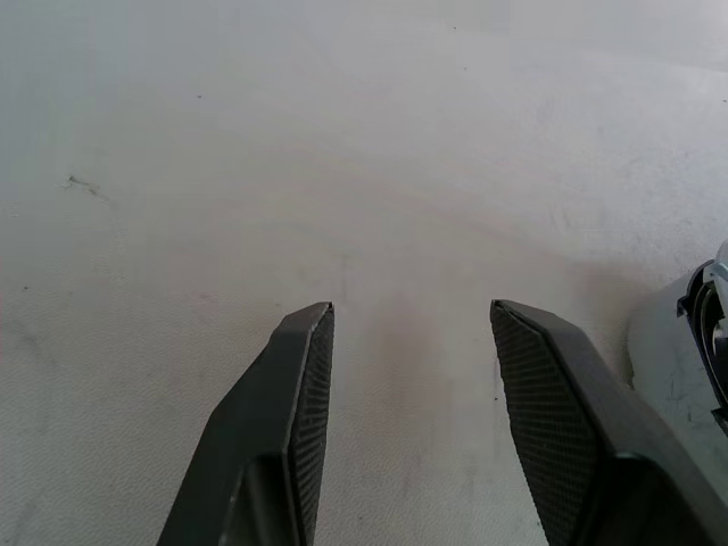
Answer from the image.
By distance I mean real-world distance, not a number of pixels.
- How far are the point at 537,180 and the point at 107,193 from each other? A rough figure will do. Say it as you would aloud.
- fifteen centimetres
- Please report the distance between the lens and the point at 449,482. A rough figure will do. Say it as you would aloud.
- ten centimetres
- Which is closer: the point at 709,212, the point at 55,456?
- the point at 55,456
